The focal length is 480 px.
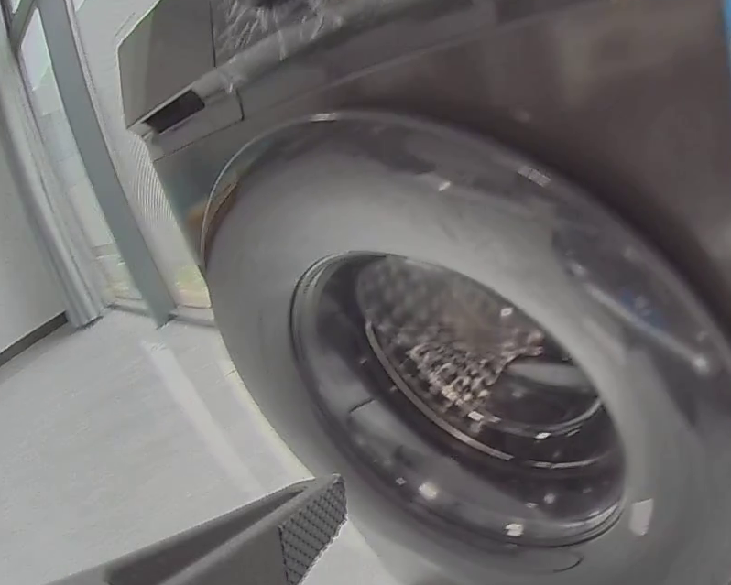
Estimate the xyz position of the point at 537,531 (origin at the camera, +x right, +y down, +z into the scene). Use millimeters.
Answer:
(144, 228, 405)

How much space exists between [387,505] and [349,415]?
0.11 metres

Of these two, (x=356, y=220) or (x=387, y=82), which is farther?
(x=356, y=220)

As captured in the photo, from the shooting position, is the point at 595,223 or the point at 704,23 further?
the point at 595,223

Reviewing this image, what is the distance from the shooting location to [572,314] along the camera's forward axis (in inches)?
9.59

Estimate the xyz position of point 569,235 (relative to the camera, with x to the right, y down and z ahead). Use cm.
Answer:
(9.8, -2.8, 21.9)

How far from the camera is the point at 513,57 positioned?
0.615ft

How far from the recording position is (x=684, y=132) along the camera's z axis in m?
0.15

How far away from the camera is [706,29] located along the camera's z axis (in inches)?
5.03

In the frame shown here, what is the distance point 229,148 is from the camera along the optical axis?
0.38 metres

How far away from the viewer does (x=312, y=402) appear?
48.2 cm

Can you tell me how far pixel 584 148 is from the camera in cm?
18.8

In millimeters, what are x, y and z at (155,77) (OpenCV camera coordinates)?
(-194, -177, 405)

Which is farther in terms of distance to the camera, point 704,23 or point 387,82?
point 387,82

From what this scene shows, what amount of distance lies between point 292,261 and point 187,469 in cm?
119.4

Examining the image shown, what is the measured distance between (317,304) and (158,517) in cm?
109.3

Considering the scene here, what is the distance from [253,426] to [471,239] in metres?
1.30

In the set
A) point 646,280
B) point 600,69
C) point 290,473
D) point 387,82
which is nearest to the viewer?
point 600,69

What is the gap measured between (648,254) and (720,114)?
0.249ft

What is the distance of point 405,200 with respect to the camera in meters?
0.28

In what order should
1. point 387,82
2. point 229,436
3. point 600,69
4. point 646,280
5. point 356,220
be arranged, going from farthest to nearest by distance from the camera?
1. point 229,436
2. point 356,220
3. point 387,82
4. point 646,280
5. point 600,69

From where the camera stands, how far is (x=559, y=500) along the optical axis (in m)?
0.41

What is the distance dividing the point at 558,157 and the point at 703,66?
0.08 metres
